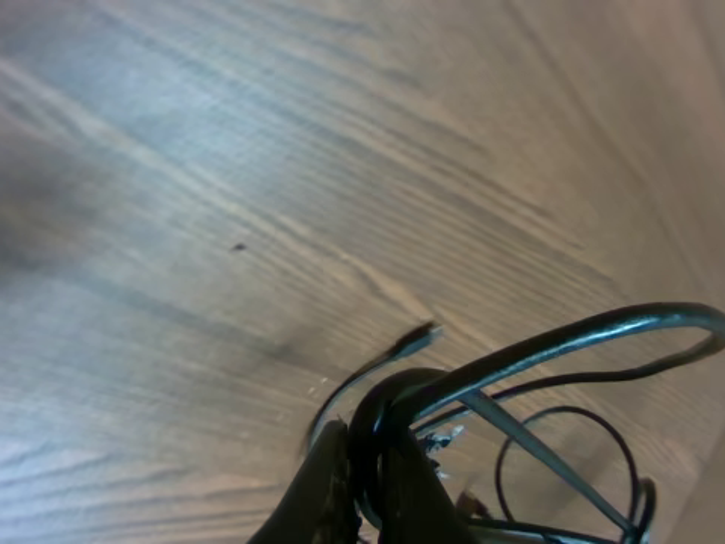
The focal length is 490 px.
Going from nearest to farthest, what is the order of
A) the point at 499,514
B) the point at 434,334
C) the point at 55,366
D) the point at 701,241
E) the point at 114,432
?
the point at 55,366, the point at 114,432, the point at 434,334, the point at 499,514, the point at 701,241

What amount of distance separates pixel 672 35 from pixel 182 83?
45.6 cm

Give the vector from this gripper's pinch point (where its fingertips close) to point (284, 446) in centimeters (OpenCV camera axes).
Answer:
(-5.5, 8.6, 24.4)

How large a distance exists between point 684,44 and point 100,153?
1.723ft

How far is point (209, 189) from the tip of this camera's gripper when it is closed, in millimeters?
202

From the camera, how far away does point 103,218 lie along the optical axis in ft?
0.785

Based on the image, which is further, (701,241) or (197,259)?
(701,241)

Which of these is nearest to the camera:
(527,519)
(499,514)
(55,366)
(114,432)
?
(55,366)

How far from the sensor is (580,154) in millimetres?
427

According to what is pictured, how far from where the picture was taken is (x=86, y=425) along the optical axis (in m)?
0.263

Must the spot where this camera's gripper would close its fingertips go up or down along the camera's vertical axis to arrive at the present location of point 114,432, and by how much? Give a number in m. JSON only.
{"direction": "down", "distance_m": 0.055}

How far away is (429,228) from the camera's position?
13.98 inches

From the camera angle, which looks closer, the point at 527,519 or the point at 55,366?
the point at 55,366

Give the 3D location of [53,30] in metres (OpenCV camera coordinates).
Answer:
(-0.131, -0.102, 0.209)

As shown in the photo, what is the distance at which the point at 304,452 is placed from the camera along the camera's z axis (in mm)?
350

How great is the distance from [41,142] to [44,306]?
3.01 inches

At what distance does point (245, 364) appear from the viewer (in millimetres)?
305

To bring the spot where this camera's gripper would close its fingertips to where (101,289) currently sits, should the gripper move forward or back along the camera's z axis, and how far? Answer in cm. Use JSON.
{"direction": "forward", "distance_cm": 15.3}

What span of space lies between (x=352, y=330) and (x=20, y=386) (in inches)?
7.49

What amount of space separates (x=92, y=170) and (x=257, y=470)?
0.707ft

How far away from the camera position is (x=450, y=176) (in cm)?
35.2

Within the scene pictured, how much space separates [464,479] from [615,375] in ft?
0.802

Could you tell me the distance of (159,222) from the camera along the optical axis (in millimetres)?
254

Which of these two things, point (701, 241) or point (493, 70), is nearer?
point (493, 70)

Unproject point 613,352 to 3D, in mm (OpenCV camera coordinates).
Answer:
(294, 94, 564)

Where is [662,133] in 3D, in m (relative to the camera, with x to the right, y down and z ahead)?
(0.306, -0.141, 0.490)

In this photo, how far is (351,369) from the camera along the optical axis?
0.352 meters
